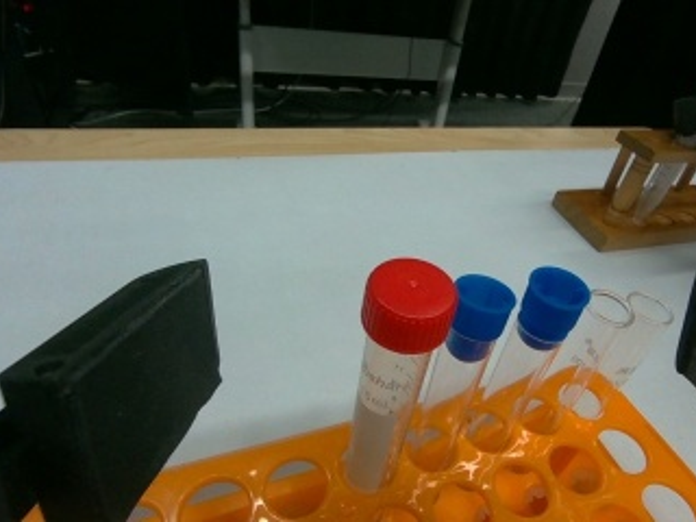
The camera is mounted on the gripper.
1. Relative to the blue-capped tube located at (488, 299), is steering to the left a move away from or toward it?
Away from
2. Suppose the right side of the image were blacked out. Would the blue cap located at (557, 294) be hidden?
Yes
3. Which border of the frame, left or right, lies furthest from the blue-capped tube?
Left
